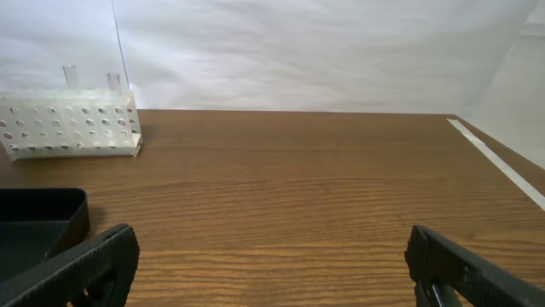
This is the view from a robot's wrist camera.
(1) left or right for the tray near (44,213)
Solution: left
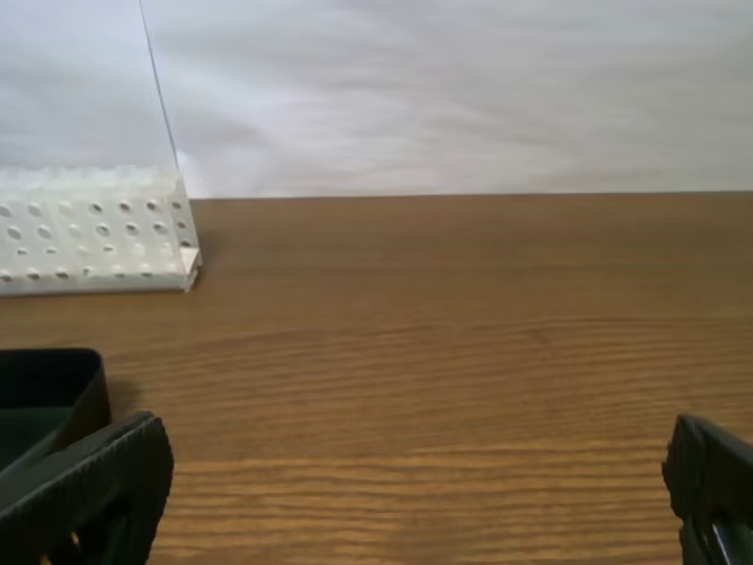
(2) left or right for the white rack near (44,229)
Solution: left
